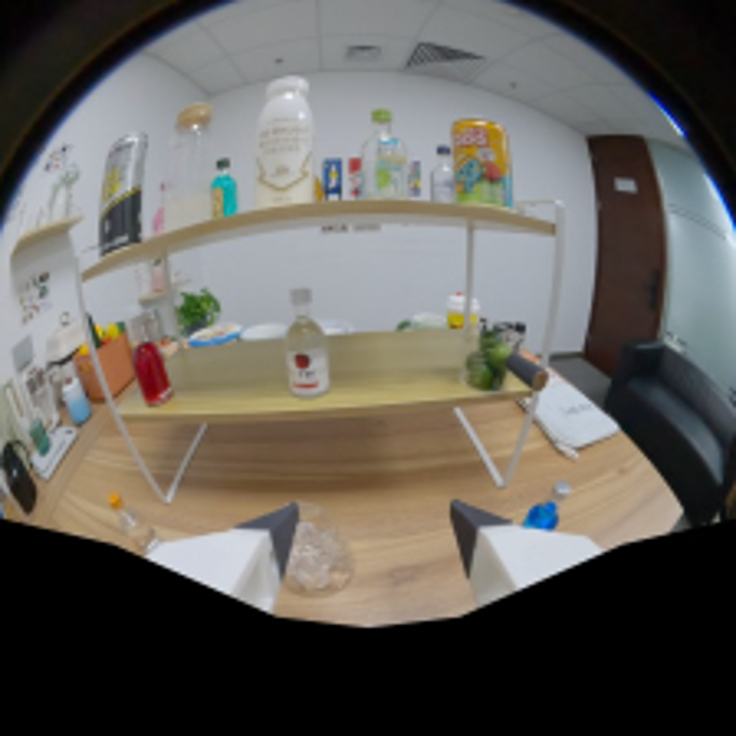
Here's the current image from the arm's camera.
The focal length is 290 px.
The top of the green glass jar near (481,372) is 19.3 centimetres above the table.
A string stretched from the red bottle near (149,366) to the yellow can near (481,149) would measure 37.5 centimetres.
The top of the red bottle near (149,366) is 22.6 centimetres above the table.
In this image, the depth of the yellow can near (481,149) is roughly 17.0 centimetres.
